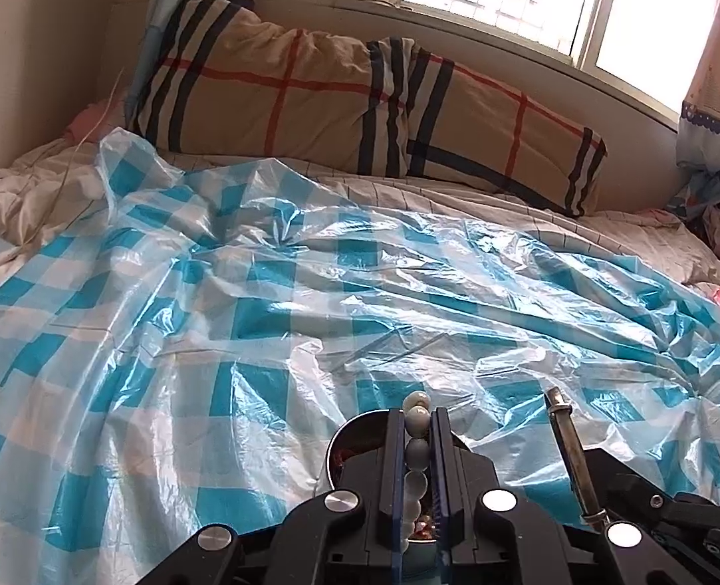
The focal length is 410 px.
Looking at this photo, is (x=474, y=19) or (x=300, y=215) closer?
(x=300, y=215)

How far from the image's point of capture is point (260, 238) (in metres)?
0.588

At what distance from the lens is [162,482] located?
20.5cm

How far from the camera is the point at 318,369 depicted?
0.331 metres

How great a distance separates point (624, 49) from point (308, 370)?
146.8cm

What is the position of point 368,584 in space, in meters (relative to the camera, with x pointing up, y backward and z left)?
(-0.055, -0.064, 0.000)

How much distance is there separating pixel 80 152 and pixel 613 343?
0.990 meters

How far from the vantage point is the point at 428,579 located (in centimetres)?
19.6

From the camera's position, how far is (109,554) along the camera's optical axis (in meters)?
0.155

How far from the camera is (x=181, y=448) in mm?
233

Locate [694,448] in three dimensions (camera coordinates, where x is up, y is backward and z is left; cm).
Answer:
(-14.0, -26.0, -30.1)

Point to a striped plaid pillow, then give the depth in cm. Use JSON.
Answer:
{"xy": [360, 104], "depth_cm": 82.7}

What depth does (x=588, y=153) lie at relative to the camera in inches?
37.87

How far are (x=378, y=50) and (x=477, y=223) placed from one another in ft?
1.629

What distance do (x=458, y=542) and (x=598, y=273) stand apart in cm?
73.0

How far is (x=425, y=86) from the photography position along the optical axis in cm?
88.8

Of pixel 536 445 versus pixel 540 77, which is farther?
pixel 540 77

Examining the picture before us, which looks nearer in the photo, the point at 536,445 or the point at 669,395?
the point at 536,445

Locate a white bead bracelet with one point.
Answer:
(415, 457)
